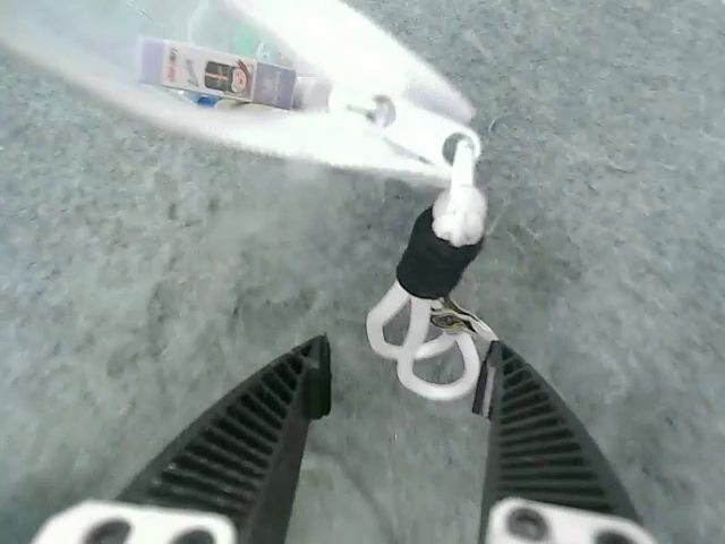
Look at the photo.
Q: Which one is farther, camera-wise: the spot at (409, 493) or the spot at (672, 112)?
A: The spot at (672, 112).
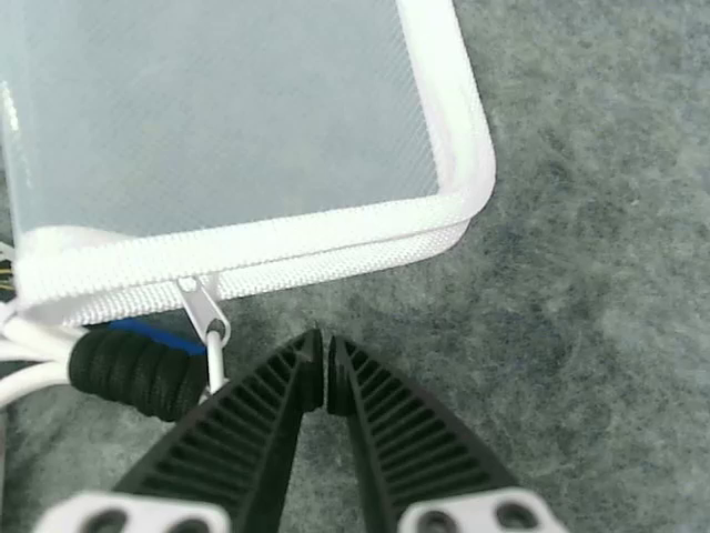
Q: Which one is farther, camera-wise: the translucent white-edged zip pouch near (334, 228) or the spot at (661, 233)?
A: The spot at (661, 233).
